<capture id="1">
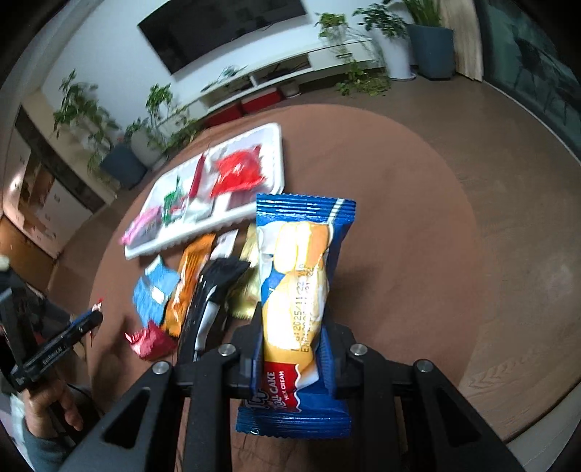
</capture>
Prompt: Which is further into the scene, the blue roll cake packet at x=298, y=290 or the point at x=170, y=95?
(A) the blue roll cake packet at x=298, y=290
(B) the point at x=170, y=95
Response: (B)

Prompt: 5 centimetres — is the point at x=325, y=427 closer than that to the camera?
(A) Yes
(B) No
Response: (B)

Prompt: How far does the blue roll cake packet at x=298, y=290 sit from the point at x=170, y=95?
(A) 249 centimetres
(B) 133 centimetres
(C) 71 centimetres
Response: (A)

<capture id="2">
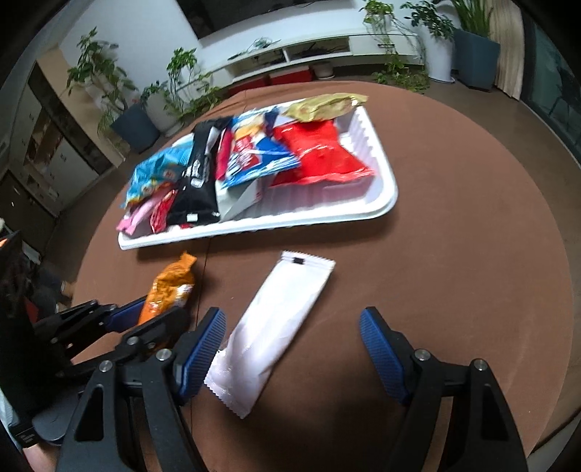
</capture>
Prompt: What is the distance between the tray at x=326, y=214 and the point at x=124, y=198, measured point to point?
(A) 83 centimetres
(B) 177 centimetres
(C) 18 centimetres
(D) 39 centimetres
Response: (D)

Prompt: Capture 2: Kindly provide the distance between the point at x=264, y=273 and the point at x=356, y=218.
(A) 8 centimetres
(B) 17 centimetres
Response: (A)

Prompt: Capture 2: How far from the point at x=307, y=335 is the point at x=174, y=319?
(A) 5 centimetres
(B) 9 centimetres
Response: (B)

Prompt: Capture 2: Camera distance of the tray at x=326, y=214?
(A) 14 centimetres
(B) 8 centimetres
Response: (A)

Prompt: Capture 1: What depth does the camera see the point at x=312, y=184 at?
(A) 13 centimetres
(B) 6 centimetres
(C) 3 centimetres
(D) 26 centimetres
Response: (D)

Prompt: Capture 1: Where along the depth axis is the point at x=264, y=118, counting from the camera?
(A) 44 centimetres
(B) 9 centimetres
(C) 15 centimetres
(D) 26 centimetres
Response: (A)

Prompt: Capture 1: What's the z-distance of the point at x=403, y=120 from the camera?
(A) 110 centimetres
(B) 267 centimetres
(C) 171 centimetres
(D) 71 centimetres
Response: (A)

